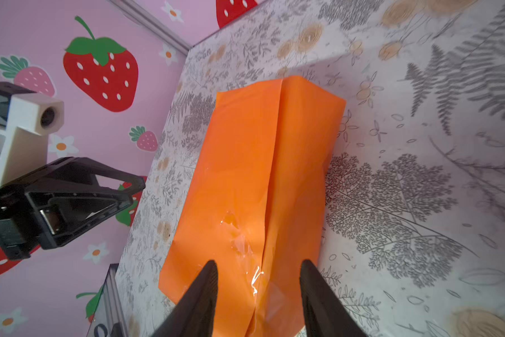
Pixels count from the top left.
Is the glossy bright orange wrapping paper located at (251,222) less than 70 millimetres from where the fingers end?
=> yes
